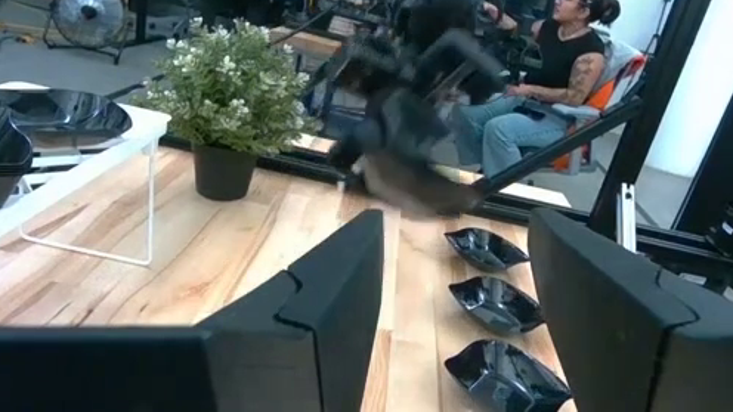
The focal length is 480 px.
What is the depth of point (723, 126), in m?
2.54
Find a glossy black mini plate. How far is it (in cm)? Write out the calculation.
Location: (482, 247)
Endpoints: (449, 232), (515, 265)
Span in pixels = sqrt((515 - 449)^2 + (265 - 232)^2) = 74 px
Physical span: about 9.3 cm
Distance from the camera = focal length * physical span / span in pixels = 480 * 9.3 / 74 = 60.3 cm
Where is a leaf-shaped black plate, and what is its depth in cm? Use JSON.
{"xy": [512, 384], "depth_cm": 40.5}
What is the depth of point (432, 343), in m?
0.46
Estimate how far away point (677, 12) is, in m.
0.65
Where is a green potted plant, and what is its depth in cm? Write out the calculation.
Location: (229, 89)
Endpoints: (169, 42), (275, 153)
Span in pixels = sqrt((275 - 169)^2 + (153 - 42)^2) = 153 px
Physical span: about 17.8 cm
Distance from the camera = focal length * physical span / span in pixels = 480 * 17.8 / 153 = 55.8 cm
